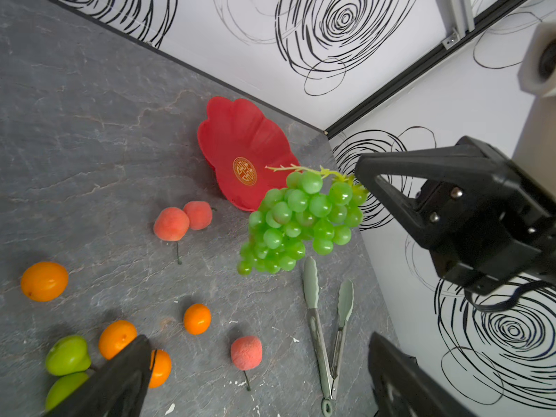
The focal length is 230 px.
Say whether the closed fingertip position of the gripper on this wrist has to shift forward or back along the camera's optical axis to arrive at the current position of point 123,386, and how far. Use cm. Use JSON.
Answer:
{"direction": "back", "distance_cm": 2.1}

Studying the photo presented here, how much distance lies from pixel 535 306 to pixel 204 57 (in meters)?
0.90

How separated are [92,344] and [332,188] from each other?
10.67 inches

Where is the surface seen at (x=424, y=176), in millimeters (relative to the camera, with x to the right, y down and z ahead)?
(100, -21, 169)

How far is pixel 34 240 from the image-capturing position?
21.4 cm

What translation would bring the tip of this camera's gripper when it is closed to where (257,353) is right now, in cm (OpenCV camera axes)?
(-2.0, 12.5, 20.9)

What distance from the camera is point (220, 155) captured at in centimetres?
43.9

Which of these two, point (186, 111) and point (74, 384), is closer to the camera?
point (74, 384)

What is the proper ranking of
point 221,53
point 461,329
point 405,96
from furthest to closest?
point 405,96 > point 461,329 > point 221,53

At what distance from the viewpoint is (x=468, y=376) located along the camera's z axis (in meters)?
0.63

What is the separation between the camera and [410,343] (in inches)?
28.15

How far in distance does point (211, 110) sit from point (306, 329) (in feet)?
1.34

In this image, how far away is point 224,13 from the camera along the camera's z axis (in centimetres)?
44.7

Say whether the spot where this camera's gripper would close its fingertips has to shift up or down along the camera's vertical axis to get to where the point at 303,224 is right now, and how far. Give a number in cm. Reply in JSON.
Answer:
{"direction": "up", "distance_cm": 3.9}

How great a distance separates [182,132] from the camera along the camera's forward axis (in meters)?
0.40

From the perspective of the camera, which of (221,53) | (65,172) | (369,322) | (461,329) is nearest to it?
(65,172)

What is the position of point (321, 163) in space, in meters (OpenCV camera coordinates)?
(0.131, -0.131, 0.737)

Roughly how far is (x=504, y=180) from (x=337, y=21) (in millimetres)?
534

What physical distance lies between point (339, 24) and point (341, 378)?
0.70 meters

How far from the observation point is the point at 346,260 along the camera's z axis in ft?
2.08

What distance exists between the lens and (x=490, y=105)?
2.057 ft

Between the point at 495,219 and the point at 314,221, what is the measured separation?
114 millimetres

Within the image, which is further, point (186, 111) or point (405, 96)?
point (405, 96)

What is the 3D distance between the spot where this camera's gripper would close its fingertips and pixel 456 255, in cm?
14.8

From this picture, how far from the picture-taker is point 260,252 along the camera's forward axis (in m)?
0.21

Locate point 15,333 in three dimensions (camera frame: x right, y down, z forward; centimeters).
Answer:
(-22.9, 10.1, 18.5)

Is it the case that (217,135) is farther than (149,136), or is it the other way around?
(217,135)
